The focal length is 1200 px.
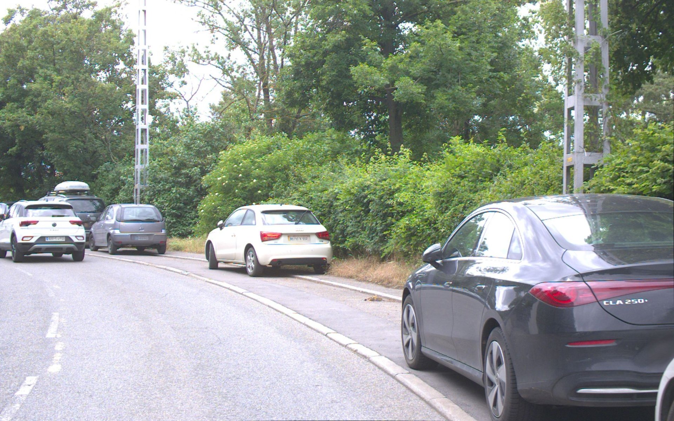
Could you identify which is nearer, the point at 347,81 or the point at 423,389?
the point at 423,389

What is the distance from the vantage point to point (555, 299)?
273 inches

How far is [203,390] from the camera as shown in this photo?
988 cm

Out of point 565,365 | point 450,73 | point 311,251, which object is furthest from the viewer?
point 450,73

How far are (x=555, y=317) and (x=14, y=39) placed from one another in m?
39.7

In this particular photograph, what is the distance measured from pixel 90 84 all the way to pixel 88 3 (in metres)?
7.17

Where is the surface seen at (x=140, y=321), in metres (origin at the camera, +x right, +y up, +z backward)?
(-2.46, -1.45, -15.20)

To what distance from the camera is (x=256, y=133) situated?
43122 mm

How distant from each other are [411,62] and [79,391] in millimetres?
20491

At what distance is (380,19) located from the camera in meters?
29.5

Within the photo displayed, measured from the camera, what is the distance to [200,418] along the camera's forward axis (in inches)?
339

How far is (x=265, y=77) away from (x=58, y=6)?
9.54 m

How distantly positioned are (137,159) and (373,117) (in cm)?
1450

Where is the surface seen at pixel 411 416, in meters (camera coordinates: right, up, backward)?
(0.55, -1.48, -8.53)

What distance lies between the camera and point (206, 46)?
50.3m

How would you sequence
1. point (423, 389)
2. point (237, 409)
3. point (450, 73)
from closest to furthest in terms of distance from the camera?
point (237, 409) → point (423, 389) → point (450, 73)

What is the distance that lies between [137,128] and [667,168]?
35859mm

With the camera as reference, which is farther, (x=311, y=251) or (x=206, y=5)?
(x=206, y=5)

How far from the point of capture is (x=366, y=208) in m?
23.2

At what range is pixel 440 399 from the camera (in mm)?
9009

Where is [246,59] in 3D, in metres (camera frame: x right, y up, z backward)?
(-3.12, 5.20, -42.76)

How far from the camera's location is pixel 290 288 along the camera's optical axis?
803 inches

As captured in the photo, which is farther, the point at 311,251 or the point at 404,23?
the point at 404,23
